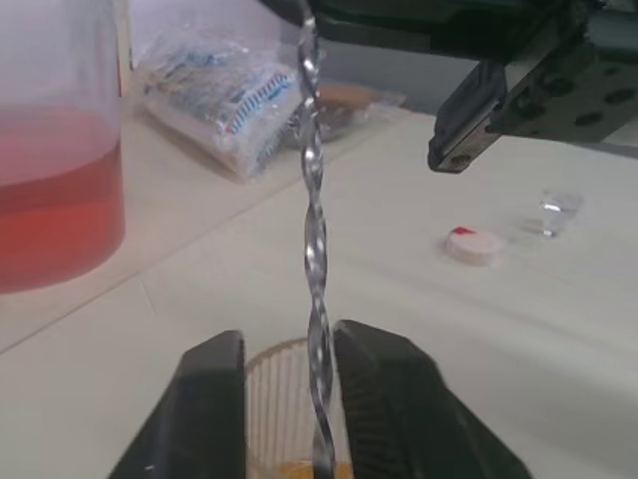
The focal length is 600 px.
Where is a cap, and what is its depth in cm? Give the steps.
Location: (472, 244)
Endpoints: (445, 235), (496, 255)
Size in the image = √((496 - 445)² + (255 - 235)²) = 55 px
Physical size ≈ 3.7 cm
Depth = focal length · physical size / size in the image = 600 · 3.7 / 55 = 40.4 cm
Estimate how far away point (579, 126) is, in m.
0.14
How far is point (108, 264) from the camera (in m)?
0.41
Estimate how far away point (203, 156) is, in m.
0.57
